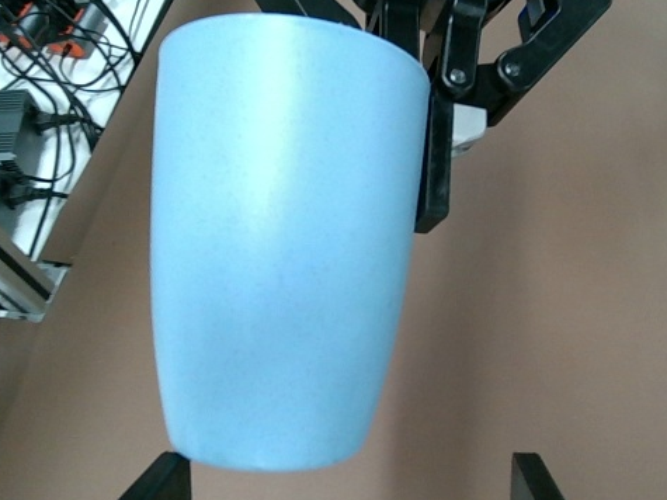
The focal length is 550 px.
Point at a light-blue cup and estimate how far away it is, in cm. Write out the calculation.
Position in the image: (291, 117)
Edge pixels: (261, 469), (299, 17)
Span in pixels = sqrt((299 - 261)^2 + (469 - 17)^2) = 454 px
Real span: about 11.6 cm
Distance = focal length * real span / span in pixels = 550 * 11.6 / 454 = 14.1 cm
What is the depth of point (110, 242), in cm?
66.5
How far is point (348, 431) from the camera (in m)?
0.148
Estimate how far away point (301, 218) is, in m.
0.137
